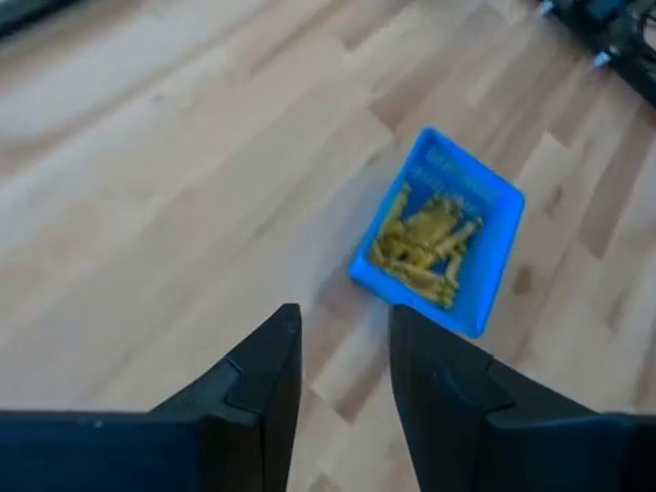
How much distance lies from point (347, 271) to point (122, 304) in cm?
18.1

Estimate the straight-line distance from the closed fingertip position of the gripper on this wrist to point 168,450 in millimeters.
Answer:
78

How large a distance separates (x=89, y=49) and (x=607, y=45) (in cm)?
64.8

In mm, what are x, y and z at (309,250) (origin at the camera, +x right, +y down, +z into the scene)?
(-16, 4, 378)

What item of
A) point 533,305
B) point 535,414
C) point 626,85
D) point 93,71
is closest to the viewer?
point 535,414

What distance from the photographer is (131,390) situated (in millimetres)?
295

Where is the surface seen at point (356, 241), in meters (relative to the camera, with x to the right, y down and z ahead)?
(0.024, -0.004, 0.398)

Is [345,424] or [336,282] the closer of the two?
[345,424]

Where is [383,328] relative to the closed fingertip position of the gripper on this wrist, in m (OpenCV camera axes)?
(0.041, 0.050, 0.269)

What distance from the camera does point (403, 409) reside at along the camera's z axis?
93mm

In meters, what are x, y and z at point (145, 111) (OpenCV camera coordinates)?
(-0.154, -0.113, 0.366)

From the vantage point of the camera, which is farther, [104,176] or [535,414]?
[104,176]

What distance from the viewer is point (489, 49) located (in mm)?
561

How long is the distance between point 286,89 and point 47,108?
206 millimetres

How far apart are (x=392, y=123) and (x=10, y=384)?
394 millimetres

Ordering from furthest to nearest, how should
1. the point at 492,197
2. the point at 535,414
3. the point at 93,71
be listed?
the point at 492,197 > the point at 93,71 > the point at 535,414

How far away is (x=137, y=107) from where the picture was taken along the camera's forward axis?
1.198ft

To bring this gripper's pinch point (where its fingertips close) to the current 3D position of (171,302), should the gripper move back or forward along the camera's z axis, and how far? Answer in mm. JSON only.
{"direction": "forward", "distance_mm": 213}

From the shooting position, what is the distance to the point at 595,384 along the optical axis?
0.441 m

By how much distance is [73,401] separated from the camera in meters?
0.280

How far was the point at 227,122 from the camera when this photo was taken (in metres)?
0.391

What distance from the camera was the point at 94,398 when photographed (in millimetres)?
285

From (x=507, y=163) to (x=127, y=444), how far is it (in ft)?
1.731

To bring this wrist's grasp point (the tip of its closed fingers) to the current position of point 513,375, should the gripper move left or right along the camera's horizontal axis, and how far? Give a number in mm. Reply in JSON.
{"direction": "right", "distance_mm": 24}

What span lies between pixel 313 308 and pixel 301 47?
0.887 feet

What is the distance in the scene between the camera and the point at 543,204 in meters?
0.501
